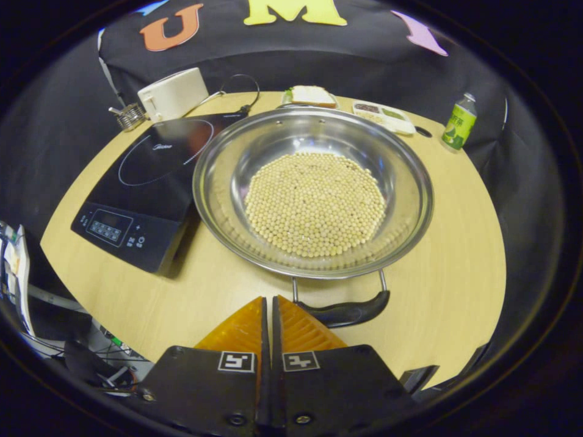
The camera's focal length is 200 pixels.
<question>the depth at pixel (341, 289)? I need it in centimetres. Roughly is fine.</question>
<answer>Depth: 20 centimetres.</answer>
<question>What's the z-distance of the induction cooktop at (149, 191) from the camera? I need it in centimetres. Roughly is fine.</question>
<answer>The induction cooktop at (149, 191) sits about 22 centimetres away.</answer>
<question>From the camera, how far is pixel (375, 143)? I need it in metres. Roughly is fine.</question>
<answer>Approximately 0.27 metres.</answer>
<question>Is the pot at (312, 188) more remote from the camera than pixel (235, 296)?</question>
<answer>yes</answer>
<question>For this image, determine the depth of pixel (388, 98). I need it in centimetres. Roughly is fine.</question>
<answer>Somewhere near 55 centimetres.</answer>
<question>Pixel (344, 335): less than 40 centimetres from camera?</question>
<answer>yes</answer>
